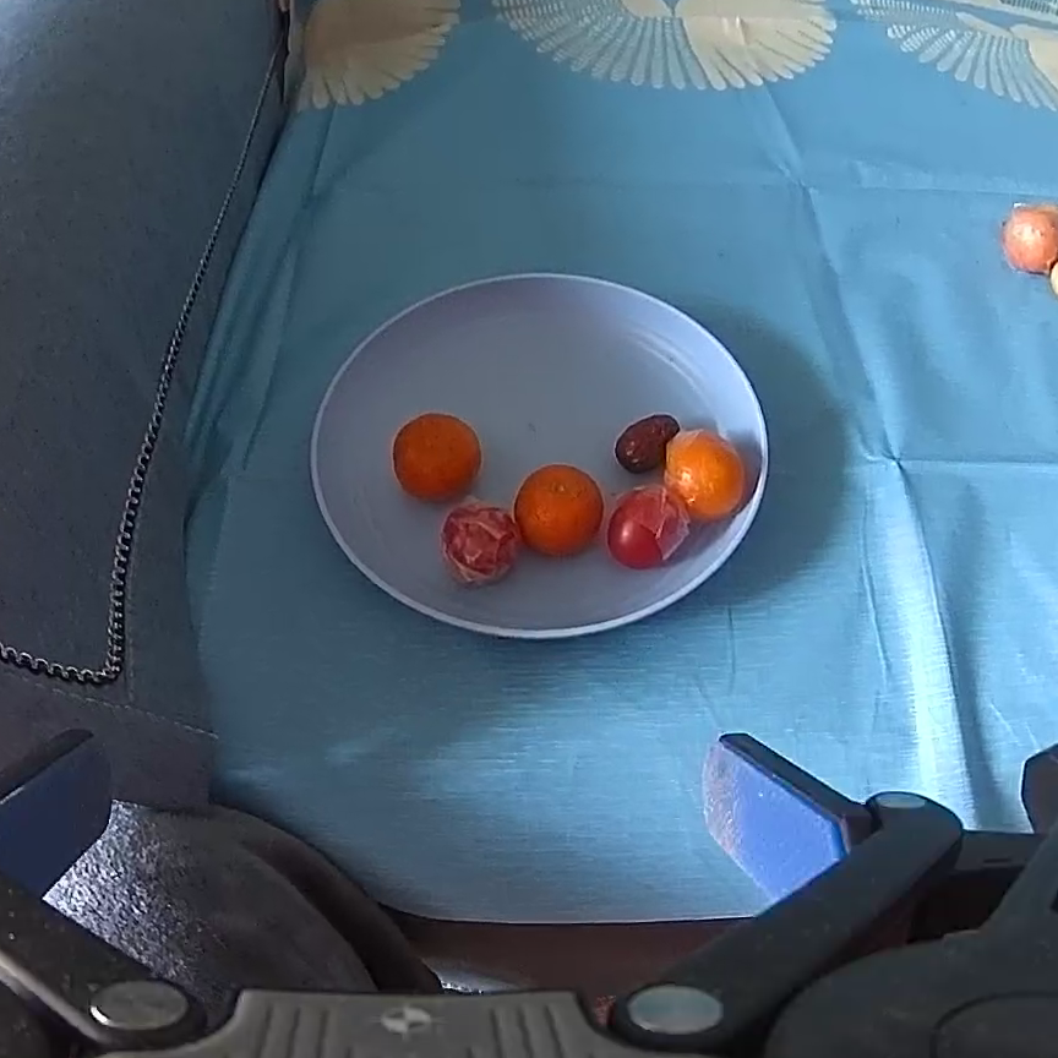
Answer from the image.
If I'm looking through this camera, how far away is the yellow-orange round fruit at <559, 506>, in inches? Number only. 14.2
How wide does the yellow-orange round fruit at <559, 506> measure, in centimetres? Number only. 3.6
